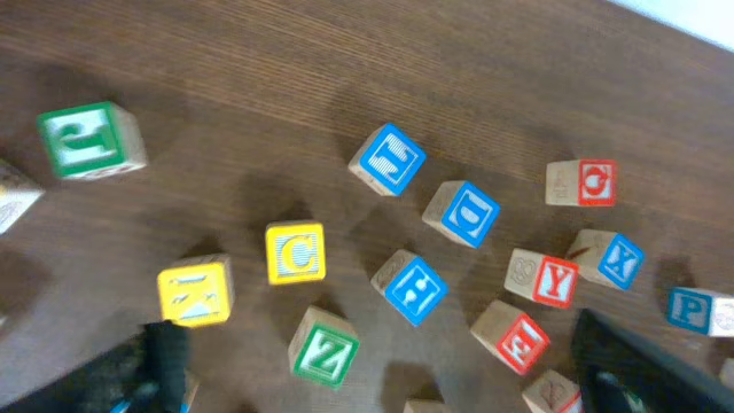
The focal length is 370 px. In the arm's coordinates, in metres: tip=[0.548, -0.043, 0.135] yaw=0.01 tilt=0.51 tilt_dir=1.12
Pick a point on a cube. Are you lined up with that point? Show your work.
Cube: pixel (90, 133)
Where the gripper would land: (315, 268)
Gap right in the picture ≈ -0.107 m
Gap up in the picture ≈ 0.066 m
Picture right, in the arm's axes = (cos(yaw), sin(yaw)) = (cos(0.01), sin(0.01)) = (1.000, 0.010)
Picture up, in the arm's axes = (-sin(yaw), cos(yaw)) = (-0.010, 1.000)
Move = gap right * picture right + gap up * picture up = -0.107 * (1.000, 0.010) + 0.066 * (-0.010, 1.000) = (-0.108, 0.065) m
Goal = tip + move = (0.548, -0.043) + (-0.108, 0.065) = (0.440, 0.022) m
Length of the move = sqrt((-0.108)^2 + 0.065^2) = 0.126 m
Lined up (within 0.02 m)? 0.126 >= 0.02, so no
